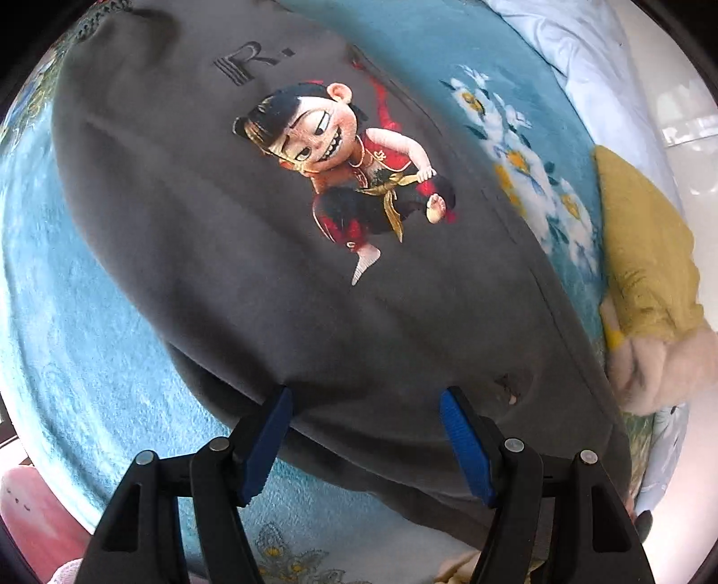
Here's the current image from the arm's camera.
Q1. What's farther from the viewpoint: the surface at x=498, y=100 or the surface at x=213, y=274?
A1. the surface at x=498, y=100

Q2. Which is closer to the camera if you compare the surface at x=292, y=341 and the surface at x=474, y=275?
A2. the surface at x=292, y=341

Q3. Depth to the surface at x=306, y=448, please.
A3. roughly 121mm

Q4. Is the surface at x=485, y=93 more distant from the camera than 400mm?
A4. no

